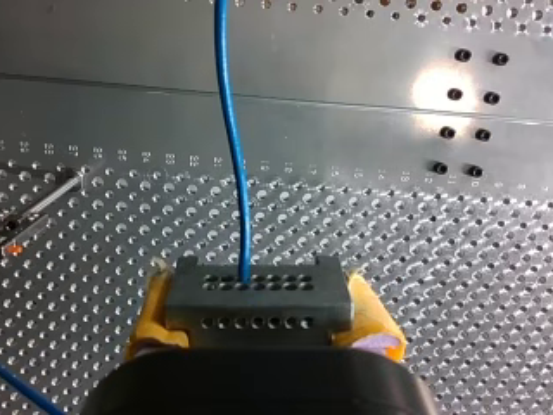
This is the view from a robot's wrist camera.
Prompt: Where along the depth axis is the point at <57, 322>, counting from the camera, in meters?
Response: Depth: 0.469 m.

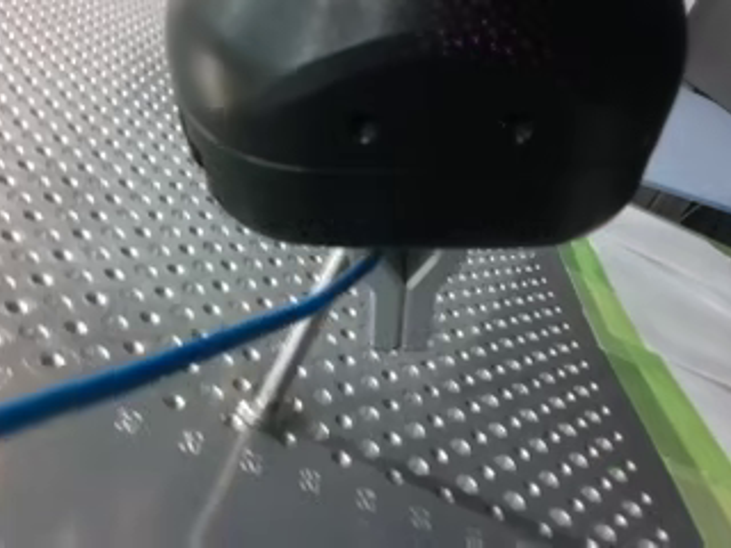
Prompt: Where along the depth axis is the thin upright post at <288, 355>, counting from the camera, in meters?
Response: Depth: 0.226 m.

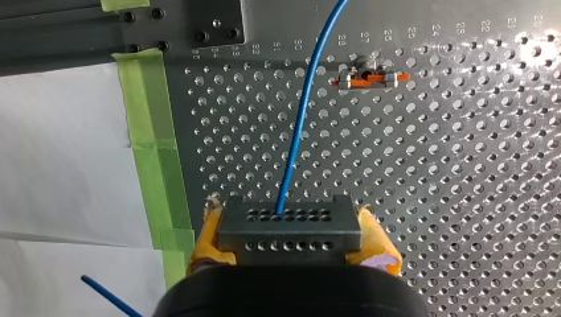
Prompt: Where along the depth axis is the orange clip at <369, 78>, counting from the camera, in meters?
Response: Depth: 0.211 m.

